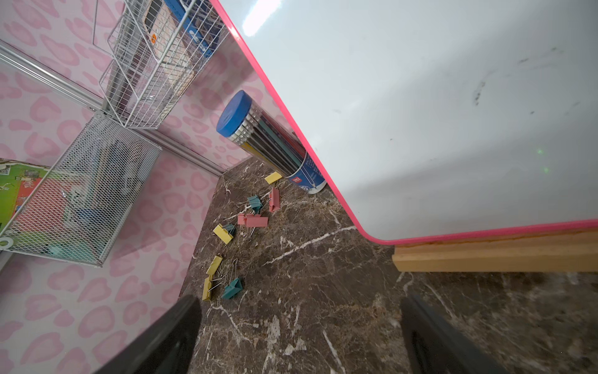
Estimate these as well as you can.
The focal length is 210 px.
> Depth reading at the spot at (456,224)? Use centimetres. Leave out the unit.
17.6
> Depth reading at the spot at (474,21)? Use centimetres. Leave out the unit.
10.5
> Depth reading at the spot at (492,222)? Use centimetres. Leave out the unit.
16.3
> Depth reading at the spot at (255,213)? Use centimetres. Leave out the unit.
53.5
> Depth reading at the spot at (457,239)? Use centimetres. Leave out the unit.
18.2
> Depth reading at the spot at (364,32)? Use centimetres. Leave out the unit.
12.6
